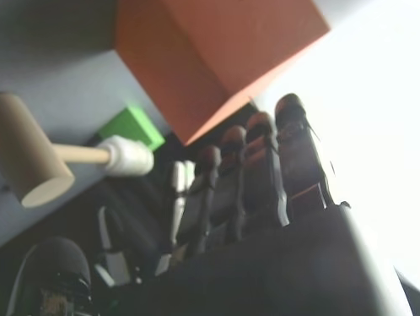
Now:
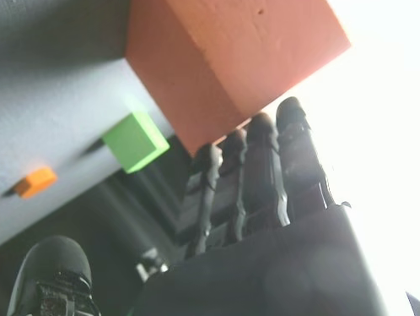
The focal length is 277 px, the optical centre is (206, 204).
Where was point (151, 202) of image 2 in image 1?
[149, 201]
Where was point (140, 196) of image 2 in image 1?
[138, 195]
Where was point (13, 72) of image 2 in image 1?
[11, 61]
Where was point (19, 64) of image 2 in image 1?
[16, 53]
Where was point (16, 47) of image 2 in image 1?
[13, 36]
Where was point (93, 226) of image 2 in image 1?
[92, 225]
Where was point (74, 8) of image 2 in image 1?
out of view
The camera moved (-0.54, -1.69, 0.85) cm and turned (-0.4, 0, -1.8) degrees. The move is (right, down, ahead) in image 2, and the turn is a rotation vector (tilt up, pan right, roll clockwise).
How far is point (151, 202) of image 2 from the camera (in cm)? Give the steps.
Same point in image 1: (149, 201)
Lens distortion: small
With the camera's turn undone = (149, 201) rotated by (0.4, 0, 1.8) degrees = (149, 197)
Parallax in y = 197 - 202 = -5 px, too small to triangulate
Estimated depth ≈ 91.2 cm
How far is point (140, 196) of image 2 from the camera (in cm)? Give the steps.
Same point in image 1: (138, 195)
Lens distortion: small
With the camera's turn undone = (138, 195) rotated by (0.4, 0, 1.8) degrees = (138, 191)
Parallax in y = 191 - 196 = -5 px, too small to triangulate
Estimated depth ≈ 90.2 cm
